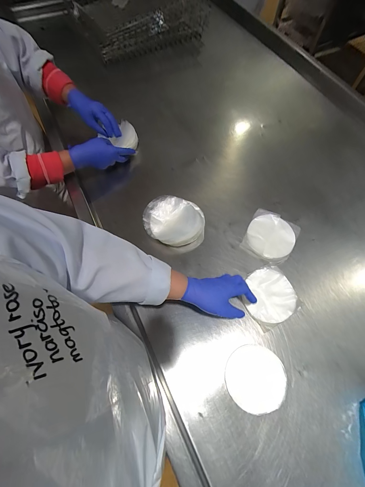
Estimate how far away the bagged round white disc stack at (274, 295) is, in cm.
56.4
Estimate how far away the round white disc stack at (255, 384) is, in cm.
49.1
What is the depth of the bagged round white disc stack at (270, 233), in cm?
62.3
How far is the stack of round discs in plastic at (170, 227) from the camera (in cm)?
61.7
